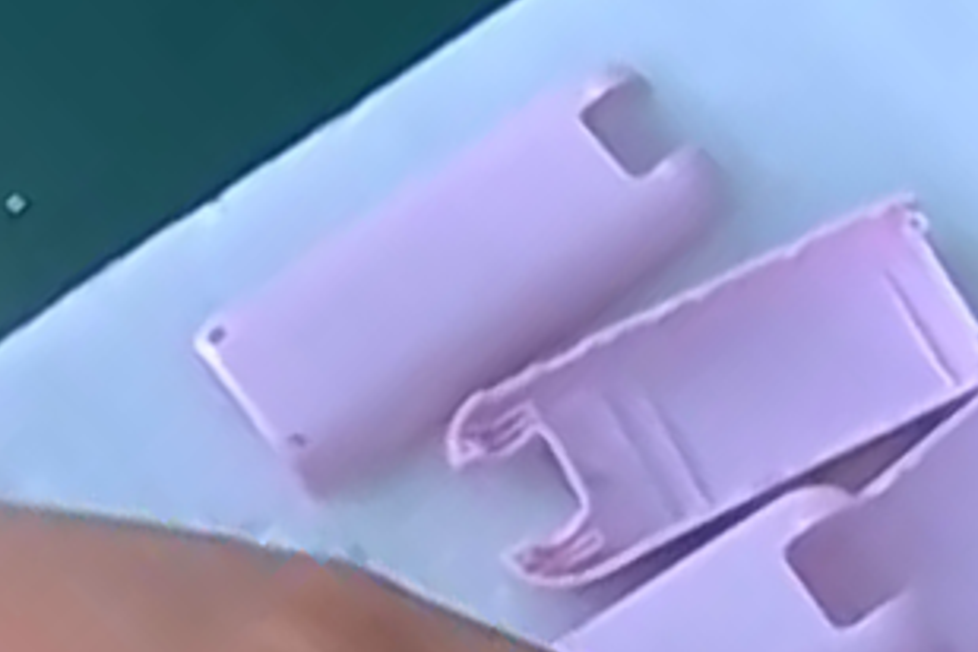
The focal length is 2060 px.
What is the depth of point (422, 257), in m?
0.400
